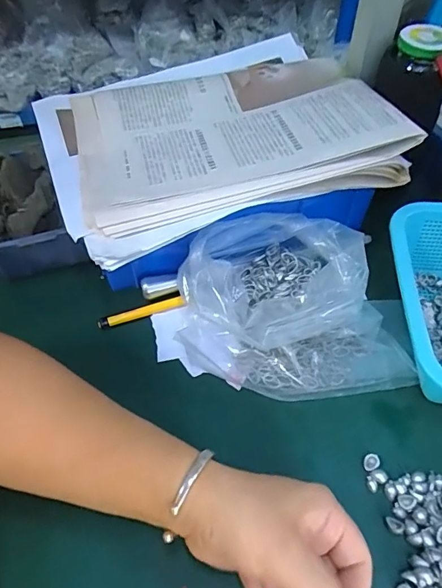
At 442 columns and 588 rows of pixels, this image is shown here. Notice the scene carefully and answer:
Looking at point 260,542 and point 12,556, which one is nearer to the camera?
point 260,542

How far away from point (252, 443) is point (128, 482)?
12.5 centimetres

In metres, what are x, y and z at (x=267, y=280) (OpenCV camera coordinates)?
(0.042, -0.012, 0.407)

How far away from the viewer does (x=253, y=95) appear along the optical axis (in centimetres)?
44.8

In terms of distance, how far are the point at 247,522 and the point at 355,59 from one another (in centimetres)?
41.3

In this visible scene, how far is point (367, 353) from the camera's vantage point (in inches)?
15.49

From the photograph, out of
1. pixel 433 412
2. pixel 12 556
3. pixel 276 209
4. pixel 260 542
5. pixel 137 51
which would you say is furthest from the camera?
pixel 137 51

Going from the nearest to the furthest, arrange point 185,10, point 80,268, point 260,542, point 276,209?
point 260,542 → point 276,209 → point 80,268 → point 185,10

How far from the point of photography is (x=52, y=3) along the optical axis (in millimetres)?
1958

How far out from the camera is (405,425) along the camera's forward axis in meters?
0.360

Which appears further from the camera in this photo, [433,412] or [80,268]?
[80,268]

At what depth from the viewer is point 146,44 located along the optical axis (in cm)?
183.1

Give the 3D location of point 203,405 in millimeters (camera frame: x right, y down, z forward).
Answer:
(-14, 94, 378)

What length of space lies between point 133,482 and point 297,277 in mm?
226

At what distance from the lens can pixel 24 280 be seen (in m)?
0.448

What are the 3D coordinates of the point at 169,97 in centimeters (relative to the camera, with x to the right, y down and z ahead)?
(-5.1, -19.6, 44.9)

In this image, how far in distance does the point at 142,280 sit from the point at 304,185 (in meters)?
0.170

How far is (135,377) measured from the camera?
15.38 inches

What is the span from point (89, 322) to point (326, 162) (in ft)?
0.819

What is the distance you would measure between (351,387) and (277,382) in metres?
0.063

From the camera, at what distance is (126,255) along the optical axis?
0.344 meters

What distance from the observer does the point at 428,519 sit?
1.020 ft
